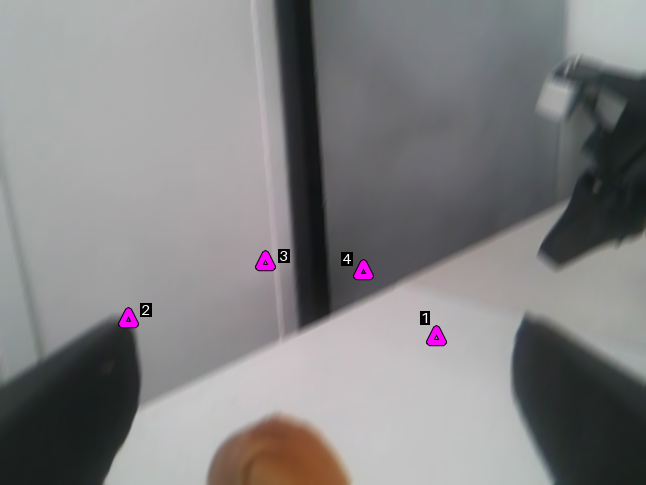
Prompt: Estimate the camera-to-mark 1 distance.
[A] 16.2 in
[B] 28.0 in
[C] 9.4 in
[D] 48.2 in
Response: B

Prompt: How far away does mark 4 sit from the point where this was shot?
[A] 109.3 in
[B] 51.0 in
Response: B

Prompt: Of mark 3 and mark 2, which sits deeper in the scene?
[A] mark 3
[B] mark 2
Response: A

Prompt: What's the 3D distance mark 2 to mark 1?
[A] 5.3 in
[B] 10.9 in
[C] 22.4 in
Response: C

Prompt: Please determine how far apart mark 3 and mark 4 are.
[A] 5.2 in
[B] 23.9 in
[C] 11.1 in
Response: C

